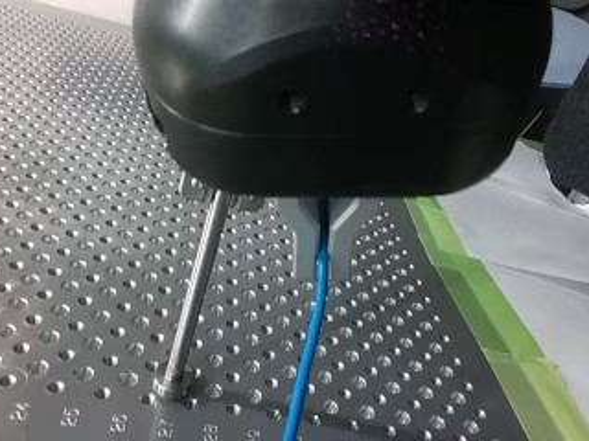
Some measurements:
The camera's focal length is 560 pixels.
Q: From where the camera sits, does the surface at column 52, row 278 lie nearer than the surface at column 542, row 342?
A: yes
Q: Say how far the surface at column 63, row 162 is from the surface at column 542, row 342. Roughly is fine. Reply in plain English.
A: ~0.37 m
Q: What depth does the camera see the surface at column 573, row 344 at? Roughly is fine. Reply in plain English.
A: The depth is 0.41 m.
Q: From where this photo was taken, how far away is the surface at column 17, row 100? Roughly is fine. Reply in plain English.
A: Approximately 0.48 m.
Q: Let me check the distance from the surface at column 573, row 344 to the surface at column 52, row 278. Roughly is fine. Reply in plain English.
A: roughly 0.35 m
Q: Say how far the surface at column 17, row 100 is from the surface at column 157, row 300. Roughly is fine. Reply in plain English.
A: 0.28 m
